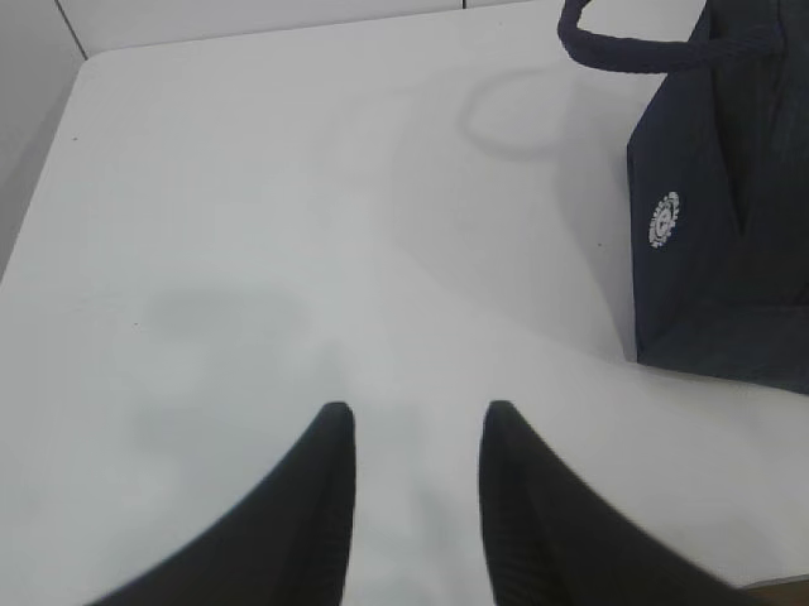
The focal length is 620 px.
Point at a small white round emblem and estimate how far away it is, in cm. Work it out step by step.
Location: (664, 220)
Opposite edges: (651, 246), (677, 194)
Apparent size = √((677 - 651)² + (246 - 194)²) = 58 px
Physical size ≈ 3.7 cm
Distance = focal length × physical size / apparent size = 620 × 3.7 / 58 = 39.6 cm
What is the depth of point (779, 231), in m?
0.264
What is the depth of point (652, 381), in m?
0.388
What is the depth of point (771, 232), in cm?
26.5
